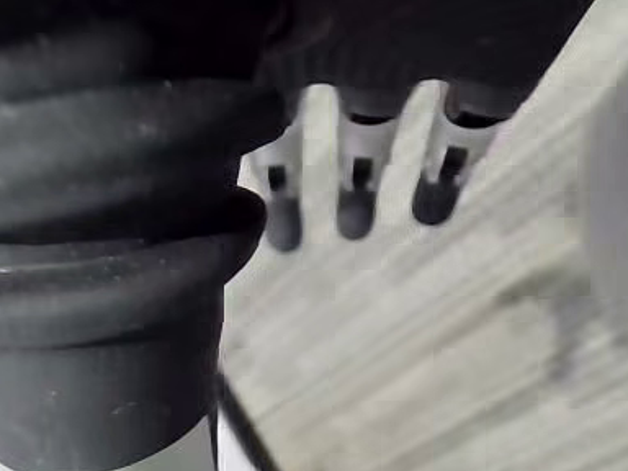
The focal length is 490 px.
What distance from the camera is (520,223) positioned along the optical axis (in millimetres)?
555

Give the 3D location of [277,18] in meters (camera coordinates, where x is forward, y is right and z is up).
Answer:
(0.064, -0.004, 0.026)

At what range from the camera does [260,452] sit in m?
0.696

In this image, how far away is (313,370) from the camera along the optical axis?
691 mm

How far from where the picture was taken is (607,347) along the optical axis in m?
0.507

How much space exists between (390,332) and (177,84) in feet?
2.002

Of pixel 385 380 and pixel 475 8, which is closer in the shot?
pixel 475 8

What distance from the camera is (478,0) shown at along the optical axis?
0.272 ft

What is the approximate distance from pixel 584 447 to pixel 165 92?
608mm

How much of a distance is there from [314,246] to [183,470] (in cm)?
62.7

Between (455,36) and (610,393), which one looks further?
(610,393)

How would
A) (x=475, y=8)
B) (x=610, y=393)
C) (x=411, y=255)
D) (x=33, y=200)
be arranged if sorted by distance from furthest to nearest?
1. (x=411, y=255)
2. (x=610, y=393)
3. (x=475, y=8)
4. (x=33, y=200)

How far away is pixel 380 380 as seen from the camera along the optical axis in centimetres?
63.9

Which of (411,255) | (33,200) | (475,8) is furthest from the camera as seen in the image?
(411,255)

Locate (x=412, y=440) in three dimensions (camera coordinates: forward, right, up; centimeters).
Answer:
(61.5, 12.8, -26.5)

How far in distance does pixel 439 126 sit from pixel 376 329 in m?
0.524

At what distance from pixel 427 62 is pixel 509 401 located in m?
0.546

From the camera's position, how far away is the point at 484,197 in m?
0.576

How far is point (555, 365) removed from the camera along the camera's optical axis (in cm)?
53.2

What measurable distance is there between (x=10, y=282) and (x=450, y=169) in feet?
0.425

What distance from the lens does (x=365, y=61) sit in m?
0.100

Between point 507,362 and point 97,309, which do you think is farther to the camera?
point 507,362

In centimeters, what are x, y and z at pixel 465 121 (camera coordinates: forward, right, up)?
(13.2, 3.9, 2.9)
